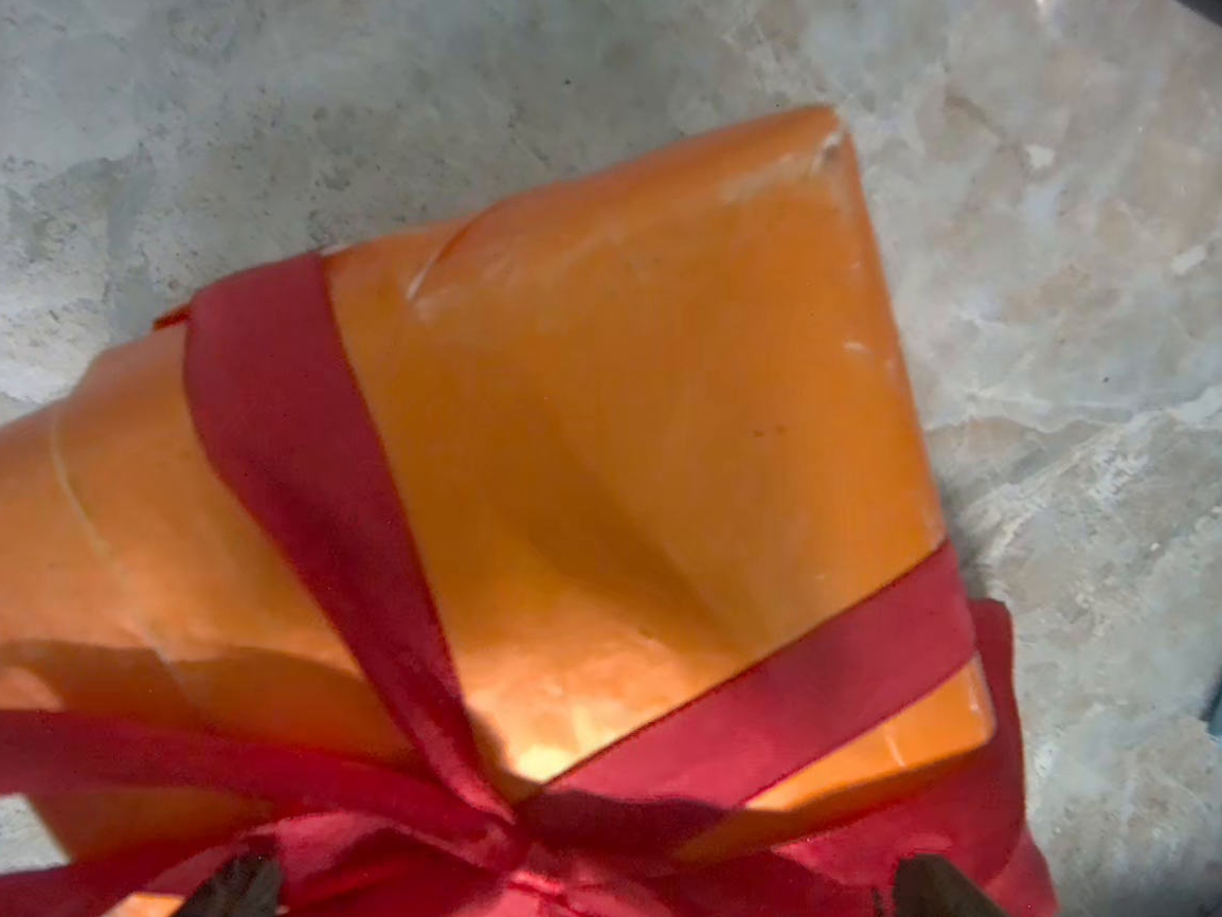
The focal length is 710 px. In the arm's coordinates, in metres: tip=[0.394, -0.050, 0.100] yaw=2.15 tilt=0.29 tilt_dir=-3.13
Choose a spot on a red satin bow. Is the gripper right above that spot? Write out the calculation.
Red satin bow: pixel (461, 823)
Where the gripper would land: (573, 840)
Gap right in the image ≈ -0.015 m
Gap up in the image ≈ 0.006 m
Image right, in the arm's axes = (cos(yaw), sin(yaw)) = (cos(2.15), sin(2.15)) = (-0.547, 0.837)
Image up, in the arm's axes = (-sin(yaw), cos(yaw)) = (-0.837, -0.547)
Move = gap right · image right + gap up · image up = -0.015 · (-0.547, 0.837) + 0.006 · (-0.837, -0.547) = (0.003, -0.016) m
New position = tip + move = (0.394, -0.050) + (0.003, -0.016) = (0.397, -0.066) m
Distance to move = √(0.003² + (-0.016)²) = 0.016 m
Lined up (within 0.02 m)? 0.016 < 0.02, so yes
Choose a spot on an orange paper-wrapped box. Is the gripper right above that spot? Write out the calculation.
Orange paper-wrapped box: pixel (632, 443)
Where the gripper would land: (573, 840)
Gap right in the image ≈ 0.010 m
Gap up in the image ≈ 0.053 m
Image right, in the arm's axes = (cos(yaw), sin(yaw)) = (cos(2.15), sin(2.15)) = (-0.547, 0.837)
Image up, in the arm's axes = (-sin(yaw), cos(yaw)) = (-0.837, -0.547)
Move = gap right · image right + gap up · image up = 0.010 · (-0.547, 0.837) + 0.053 · (-0.837, -0.547) = (-0.050, -0.021) m
New position = tip + move = (0.394, -0.050) + (-0.050, -0.021) = (0.344, -0.071) m
Distance to move = √((-0.050)² + (-0.021)²) = 0.054 m
Lined up (within 0.02 m)? 0.054 ≥ 0.02, so no
